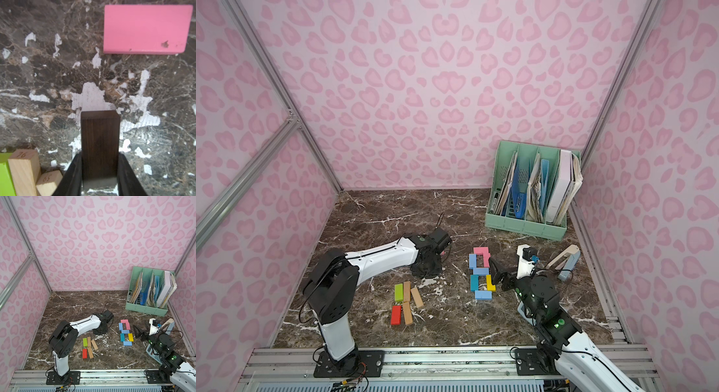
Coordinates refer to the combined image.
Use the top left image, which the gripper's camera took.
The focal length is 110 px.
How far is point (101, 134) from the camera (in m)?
0.079
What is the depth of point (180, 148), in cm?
11.9
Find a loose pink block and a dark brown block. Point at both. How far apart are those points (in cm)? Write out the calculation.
Loose pink block: at (147, 28), depth ≈ 7.9 cm
Dark brown block: at (100, 135), depth ≈ 7.9 cm
Gap across the image ≈ 7.9 cm
Depth gap = 7.9 - 7.9 = 0.0 cm
Distance = sqrt(gap across the image^2 + depth gap^2) = sqrt(7.9^2 + 0.0^2) = 7.9 cm
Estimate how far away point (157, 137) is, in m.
0.117
